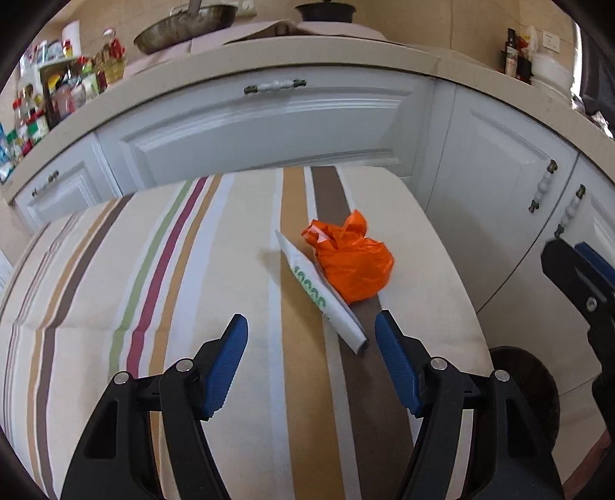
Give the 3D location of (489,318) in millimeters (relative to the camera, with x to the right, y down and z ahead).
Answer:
(478, 161, 483)

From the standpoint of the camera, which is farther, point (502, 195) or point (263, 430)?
point (502, 195)

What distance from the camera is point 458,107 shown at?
0.396 metres

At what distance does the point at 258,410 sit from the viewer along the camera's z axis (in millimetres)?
101

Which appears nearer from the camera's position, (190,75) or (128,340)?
(128,340)

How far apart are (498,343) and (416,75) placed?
712mm

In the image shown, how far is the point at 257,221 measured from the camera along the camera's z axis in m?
0.200

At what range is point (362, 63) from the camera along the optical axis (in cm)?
34.8

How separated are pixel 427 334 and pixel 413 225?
10.2 centimetres

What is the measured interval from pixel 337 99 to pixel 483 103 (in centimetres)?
33.1

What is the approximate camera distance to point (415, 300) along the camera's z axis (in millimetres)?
142

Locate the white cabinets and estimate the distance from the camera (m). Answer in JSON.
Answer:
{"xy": [269, 127], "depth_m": 0.427}

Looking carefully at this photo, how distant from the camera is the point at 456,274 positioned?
0.507 feet

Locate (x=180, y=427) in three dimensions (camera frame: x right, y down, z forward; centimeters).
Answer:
(-3.6, 4.7, 4.5)

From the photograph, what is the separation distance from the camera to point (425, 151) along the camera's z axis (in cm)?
57.4

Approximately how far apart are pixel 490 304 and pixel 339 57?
0.670 m

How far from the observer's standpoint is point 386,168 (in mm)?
593

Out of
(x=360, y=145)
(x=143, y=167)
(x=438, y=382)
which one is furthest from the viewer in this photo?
(x=360, y=145)
